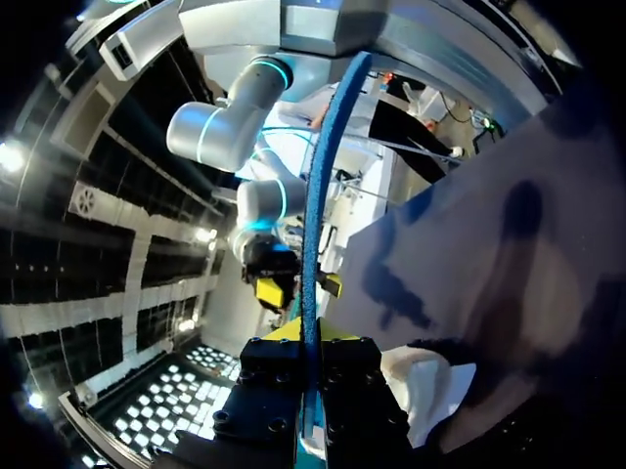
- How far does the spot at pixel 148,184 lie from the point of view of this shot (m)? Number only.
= 3.41
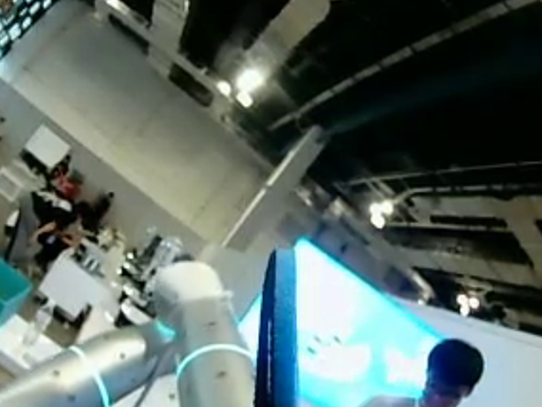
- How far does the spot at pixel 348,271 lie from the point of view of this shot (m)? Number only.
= 1.93
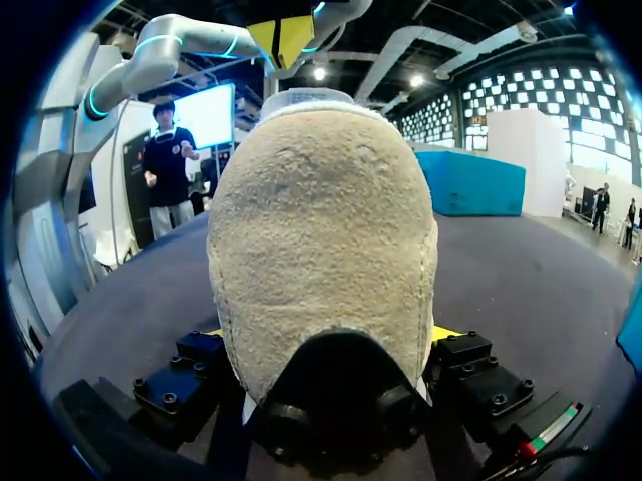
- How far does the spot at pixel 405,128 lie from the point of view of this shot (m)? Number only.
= 6.51
